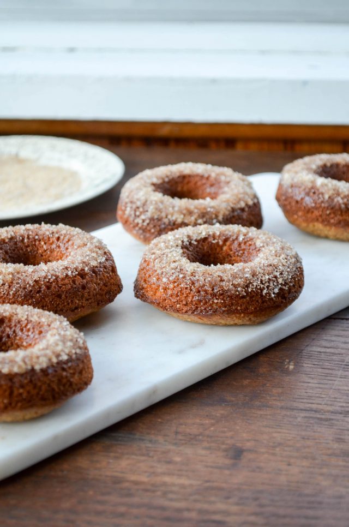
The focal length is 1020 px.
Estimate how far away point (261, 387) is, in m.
0.447
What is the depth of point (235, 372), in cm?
46.0
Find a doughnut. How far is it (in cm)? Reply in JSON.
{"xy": [219, 275], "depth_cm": 48.0}
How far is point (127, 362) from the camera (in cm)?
45.6
